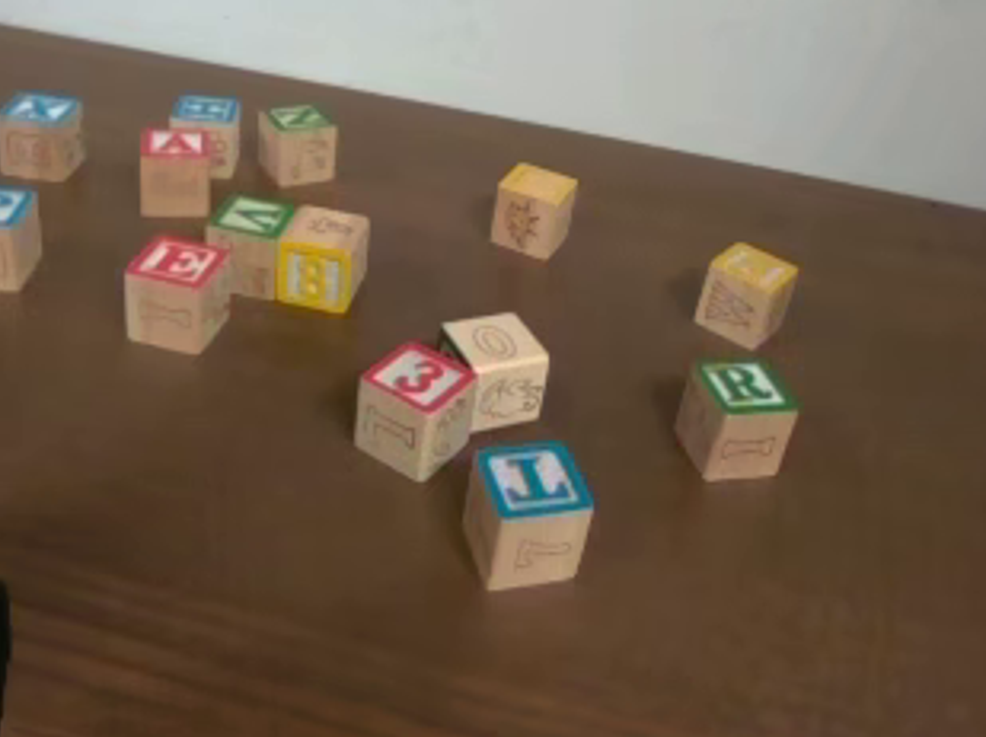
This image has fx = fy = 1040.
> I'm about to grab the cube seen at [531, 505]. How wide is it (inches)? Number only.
1.5
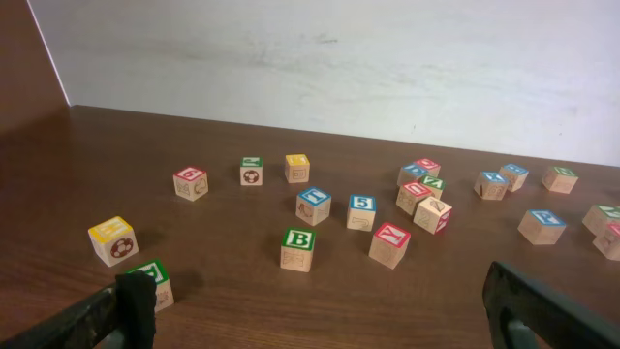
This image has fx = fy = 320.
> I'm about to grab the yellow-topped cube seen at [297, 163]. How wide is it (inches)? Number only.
1.4
